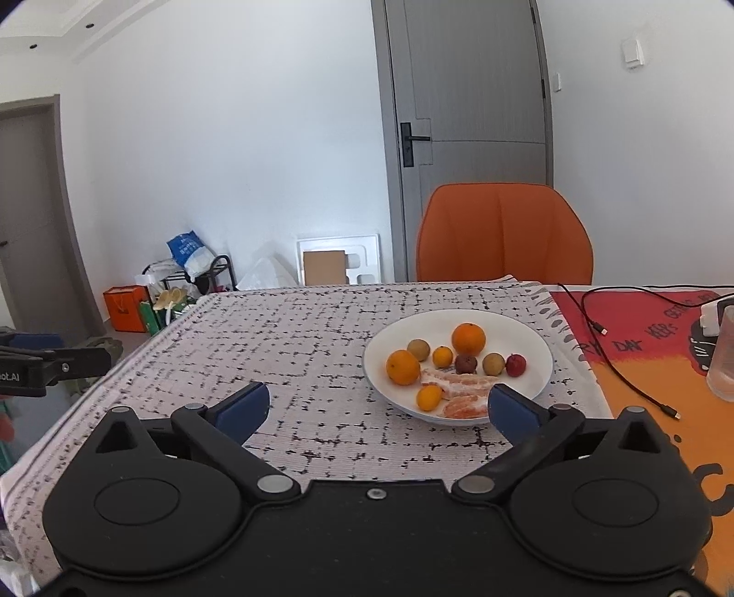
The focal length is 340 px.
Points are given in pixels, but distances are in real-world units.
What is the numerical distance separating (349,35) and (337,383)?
5.897ft

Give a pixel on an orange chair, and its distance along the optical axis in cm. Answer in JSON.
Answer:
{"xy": [503, 231], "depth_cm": 85.4}

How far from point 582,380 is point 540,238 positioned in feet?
1.951

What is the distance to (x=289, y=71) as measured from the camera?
150.2cm

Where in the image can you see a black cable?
(637,391)

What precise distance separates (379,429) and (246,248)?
1.889m

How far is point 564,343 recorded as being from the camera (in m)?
0.393

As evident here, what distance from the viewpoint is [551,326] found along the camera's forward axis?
0.441 meters

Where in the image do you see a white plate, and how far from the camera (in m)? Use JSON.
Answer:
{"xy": [531, 340], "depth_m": 0.367}

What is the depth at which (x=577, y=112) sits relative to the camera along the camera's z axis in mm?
1139

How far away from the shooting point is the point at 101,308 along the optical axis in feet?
7.107

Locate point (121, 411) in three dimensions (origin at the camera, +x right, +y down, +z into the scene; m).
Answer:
(-0.070, 0.030, 0.071)

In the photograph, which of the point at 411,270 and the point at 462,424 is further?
the point at 411,270

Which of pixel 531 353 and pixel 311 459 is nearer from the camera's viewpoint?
pixel 311 459

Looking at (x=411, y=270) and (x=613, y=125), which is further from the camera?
(x=411, y=270)

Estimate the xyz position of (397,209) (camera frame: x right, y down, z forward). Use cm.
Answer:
(10.8, -49.2, 175.8)

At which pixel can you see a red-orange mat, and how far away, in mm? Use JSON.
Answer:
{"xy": [650, 349], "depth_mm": 369}

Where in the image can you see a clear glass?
[724, 359]

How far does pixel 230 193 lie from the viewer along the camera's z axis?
6.006 ft

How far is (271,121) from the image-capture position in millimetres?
1631

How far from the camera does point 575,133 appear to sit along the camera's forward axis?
1.209 m

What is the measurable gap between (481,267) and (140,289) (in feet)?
7.420
